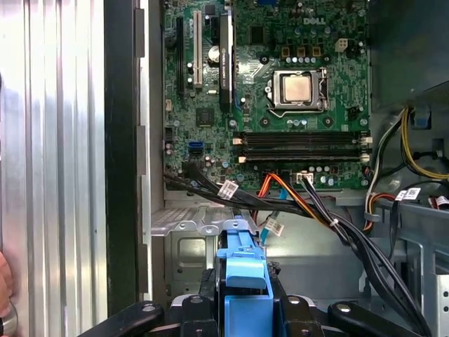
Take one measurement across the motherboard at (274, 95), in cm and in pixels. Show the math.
Real span ≈ 24.6 cm
Edge pixels: (165, 95), (368, 95)
Apparent span = 368 - 165 = 203 px
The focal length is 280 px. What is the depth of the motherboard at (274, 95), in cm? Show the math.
Distance from the camera = focal length * real span / apparent span = 280 * 24.6 / 203 = 33.9 cm
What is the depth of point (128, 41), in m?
0.173
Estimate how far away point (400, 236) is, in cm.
27.6
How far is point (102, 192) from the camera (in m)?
0.347
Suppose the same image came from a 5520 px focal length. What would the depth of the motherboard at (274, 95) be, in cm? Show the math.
Distance from the camera = focal length * real span / apparent span = 5520 * 24.6 / 203 = 668.9 cm
